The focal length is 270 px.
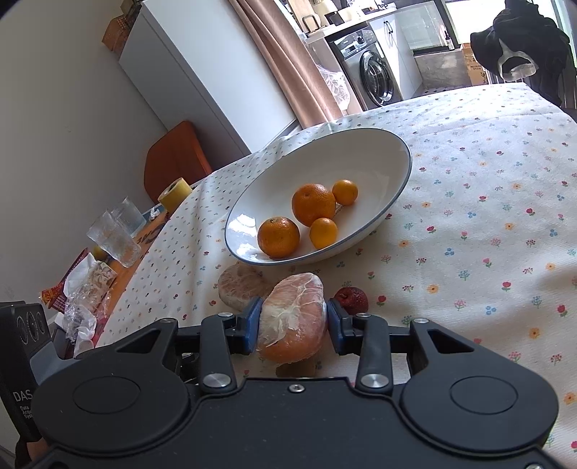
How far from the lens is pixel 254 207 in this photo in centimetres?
32.2

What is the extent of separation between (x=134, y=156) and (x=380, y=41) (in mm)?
1864

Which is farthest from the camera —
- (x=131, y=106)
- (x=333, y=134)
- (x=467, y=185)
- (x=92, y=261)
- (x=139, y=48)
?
(x=131, y=106)

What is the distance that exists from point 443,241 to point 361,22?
1984 millimetres

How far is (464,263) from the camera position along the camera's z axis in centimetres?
16.1

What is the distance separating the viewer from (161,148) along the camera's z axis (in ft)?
3.795

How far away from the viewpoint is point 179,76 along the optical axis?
0.868m

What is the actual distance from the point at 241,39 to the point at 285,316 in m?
1.230

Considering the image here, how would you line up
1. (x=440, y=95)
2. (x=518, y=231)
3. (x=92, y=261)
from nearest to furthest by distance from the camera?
(x=518, y=231)
(x=440, y=95)
(x=92, y=261)

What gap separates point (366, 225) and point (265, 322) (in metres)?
0.101

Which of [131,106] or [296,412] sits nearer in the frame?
[296,412]

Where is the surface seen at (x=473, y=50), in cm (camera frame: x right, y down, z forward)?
(69.1, -73.1, 67.9)

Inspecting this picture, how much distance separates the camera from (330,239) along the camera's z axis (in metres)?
0.225

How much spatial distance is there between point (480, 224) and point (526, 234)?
4.0 centimetres

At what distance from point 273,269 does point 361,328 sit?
0.173 meters

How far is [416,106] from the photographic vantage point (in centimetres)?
36.4

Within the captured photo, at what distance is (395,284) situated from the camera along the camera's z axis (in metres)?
0.182

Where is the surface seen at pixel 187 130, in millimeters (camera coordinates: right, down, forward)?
(-476, -473, 1047)

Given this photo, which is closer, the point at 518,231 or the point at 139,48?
the point at 518,231

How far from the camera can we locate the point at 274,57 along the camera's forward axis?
101.7cm

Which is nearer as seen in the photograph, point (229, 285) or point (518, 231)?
point (518, 231)

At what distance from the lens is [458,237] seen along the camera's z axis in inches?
6.99

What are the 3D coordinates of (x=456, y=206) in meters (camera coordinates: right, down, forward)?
(0.136, -0.027, 0.198)
